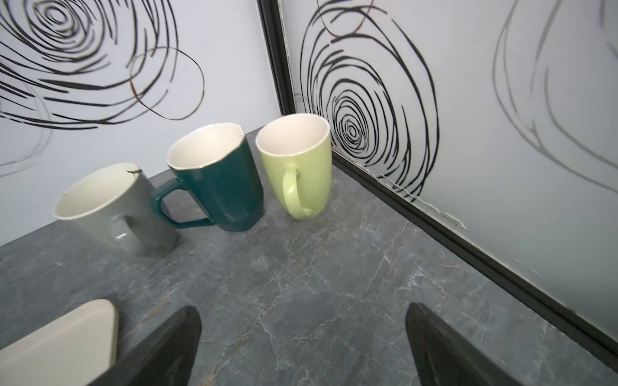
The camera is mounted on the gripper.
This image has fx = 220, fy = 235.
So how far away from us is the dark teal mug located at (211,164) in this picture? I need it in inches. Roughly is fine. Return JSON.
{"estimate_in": 8}
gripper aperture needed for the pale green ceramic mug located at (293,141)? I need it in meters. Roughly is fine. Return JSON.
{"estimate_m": 0.07}
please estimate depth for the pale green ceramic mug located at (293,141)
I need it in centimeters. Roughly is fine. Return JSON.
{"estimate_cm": 27}
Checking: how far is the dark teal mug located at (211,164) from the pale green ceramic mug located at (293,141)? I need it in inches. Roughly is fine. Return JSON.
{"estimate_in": 4}
